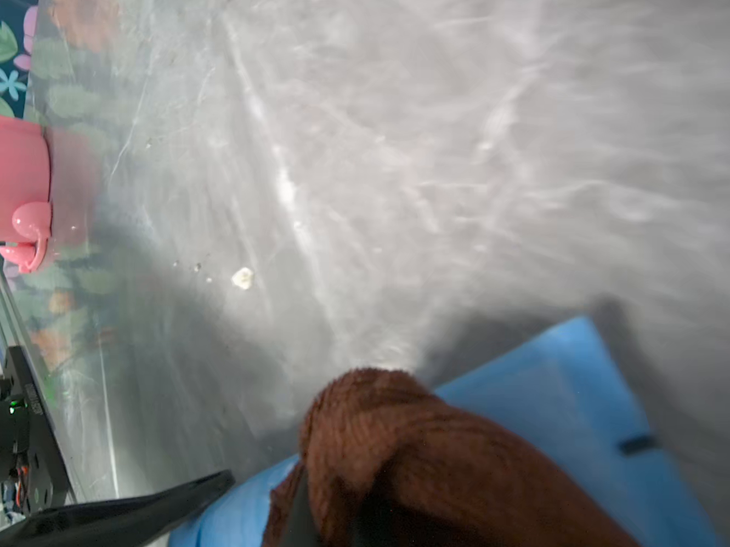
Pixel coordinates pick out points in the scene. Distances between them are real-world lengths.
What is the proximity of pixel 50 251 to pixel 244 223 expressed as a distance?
26.3 cm

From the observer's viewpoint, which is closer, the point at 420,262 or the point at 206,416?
the point at 420,262

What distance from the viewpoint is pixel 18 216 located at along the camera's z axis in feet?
0.98

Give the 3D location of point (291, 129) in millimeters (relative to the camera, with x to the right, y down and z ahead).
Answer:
(-27, -50, 131)

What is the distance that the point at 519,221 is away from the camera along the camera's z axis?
9.0 cm

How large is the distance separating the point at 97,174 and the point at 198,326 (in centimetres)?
16.2

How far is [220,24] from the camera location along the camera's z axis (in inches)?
6.18

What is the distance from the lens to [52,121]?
292mm

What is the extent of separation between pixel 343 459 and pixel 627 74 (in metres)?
0.09

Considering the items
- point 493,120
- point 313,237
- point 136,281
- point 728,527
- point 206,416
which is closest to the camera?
point 728,527

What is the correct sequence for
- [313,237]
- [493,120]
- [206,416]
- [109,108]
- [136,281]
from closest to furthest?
[493,120], [313,237], [206,416], [136,281], [109,108]

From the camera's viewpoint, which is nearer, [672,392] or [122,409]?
[672,392]

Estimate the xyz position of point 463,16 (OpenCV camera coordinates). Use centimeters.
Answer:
(2.5, -6.2, 9.7)

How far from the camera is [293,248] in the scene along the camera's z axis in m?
0.13

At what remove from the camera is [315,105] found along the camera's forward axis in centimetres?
12.5

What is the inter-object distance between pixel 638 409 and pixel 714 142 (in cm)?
4.7

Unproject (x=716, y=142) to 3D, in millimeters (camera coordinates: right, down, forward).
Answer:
(62, -22, 73)

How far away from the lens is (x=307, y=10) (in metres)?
0.13

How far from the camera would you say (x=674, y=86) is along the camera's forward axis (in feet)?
0.25

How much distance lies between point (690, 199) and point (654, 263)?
0.040ft

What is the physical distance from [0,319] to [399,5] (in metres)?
0.51

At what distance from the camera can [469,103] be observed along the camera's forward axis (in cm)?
9.6

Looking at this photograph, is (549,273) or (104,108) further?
(104,108)
